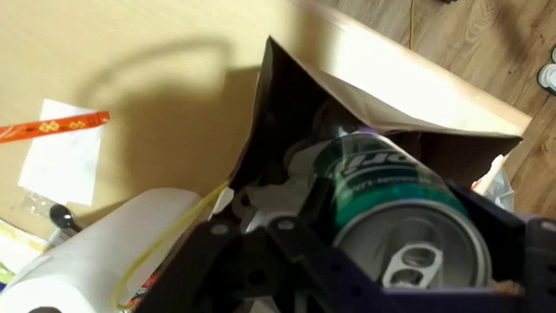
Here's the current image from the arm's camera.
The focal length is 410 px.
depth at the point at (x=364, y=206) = 13.0 cm
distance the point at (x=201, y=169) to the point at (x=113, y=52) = 23.0 cm
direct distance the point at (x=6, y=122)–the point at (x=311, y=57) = 51.0 cm
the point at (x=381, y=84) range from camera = 65.7 cm
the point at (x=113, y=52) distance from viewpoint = 68.4 cm
